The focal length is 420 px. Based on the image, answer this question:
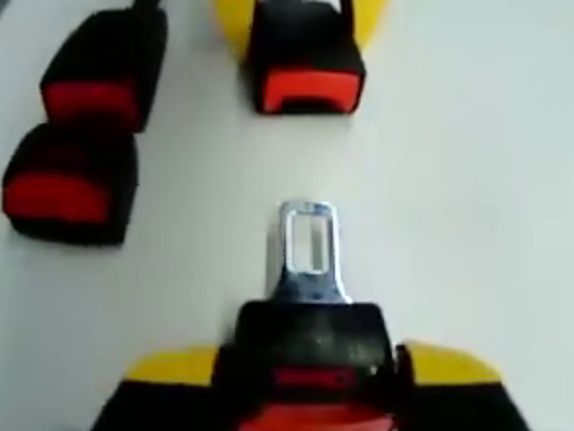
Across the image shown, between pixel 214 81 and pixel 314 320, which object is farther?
pixel 214 81

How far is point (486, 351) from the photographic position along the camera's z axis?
147 millimetres

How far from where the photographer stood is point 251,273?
15.5cm

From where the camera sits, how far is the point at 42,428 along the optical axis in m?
0.115

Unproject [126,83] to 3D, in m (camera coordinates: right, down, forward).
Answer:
(-0.066, -0.053, 0.154)

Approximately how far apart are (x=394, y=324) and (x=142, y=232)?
0.104m

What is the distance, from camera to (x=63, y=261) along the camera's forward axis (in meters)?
0.147

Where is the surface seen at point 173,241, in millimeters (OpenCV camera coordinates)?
(-44, 11, 157)

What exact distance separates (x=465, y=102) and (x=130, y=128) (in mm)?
178

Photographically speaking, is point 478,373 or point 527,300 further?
point 527,300

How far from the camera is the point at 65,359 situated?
5.08 inches

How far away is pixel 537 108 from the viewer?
0.726 feet

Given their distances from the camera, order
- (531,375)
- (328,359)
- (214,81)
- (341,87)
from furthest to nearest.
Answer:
(214,81)
(341,87)
(531,375)
(328,359)

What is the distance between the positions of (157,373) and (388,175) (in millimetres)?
133

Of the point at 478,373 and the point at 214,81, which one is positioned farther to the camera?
the point at 214,81

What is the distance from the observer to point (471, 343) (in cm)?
14.8

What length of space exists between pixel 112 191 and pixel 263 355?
0.075 m

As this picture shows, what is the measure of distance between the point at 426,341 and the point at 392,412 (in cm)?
4.6

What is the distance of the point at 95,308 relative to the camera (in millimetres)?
140

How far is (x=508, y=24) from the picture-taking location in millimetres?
270

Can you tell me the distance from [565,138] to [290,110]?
173mm

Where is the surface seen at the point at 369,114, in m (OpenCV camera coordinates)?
(0.041, -0.050, 0.200)

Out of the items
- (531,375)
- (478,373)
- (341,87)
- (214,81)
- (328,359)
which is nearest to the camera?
(478,373)
